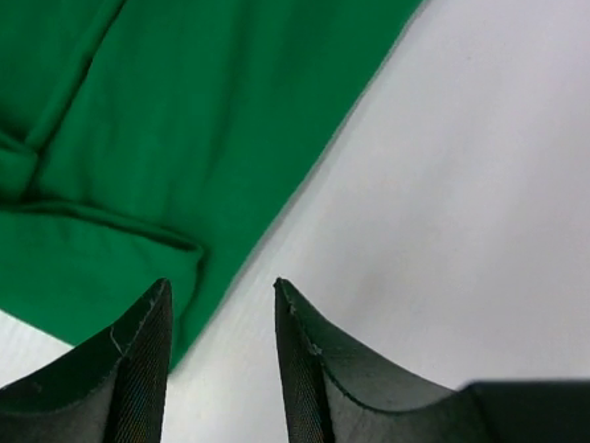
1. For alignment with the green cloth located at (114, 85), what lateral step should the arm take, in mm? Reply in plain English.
Laterally, the green cloth lies away from the gripper tips by 49 millimeters to the left.
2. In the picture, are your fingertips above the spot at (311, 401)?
Yes.
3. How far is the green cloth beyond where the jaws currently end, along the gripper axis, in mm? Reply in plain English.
Ignoring sideways offset, the green cloth is ahead of the fingertips along the tool axis by 122 millimeters.
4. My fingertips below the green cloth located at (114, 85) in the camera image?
Yes.
